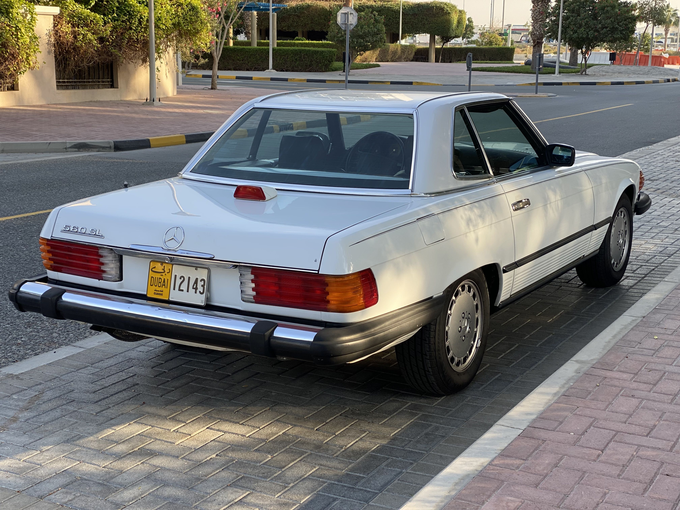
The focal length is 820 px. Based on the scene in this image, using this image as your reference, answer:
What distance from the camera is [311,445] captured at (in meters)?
3.65

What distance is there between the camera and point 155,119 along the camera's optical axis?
1922 cm

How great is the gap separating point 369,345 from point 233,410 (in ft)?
3.05

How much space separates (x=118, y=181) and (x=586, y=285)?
271 inches

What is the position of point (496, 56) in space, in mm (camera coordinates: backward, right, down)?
(-65500, 12586, -15904)

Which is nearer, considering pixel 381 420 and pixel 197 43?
pixel 381 420

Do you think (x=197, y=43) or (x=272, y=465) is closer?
(x=272, y=465)

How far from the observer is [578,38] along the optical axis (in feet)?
164

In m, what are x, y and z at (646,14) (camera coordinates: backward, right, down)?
(-79.38, 29.77, -23.39)

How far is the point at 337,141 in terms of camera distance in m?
4.55

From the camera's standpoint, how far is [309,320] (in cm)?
345

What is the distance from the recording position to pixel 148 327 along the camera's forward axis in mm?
3656

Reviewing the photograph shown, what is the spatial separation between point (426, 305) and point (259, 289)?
0.78 meters

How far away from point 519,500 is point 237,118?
109 inches

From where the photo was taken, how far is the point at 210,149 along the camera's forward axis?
4.75 meters

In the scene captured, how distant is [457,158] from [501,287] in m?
0.73

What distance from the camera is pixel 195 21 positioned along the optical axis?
24.5 metres

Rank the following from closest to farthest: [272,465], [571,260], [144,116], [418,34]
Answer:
1. [272,465]
2. [571,260]
3. [144,116]
4. [418,34]

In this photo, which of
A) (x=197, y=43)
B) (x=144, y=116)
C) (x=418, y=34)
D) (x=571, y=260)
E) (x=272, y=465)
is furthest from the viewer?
(x=418, y=34)

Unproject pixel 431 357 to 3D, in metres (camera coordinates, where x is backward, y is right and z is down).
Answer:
(-3.90, 0.44, 0.49)

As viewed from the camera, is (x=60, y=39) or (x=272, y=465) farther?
(x=60, y=39)

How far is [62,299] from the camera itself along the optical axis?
3871 millimetres

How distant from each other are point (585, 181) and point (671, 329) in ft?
3.54
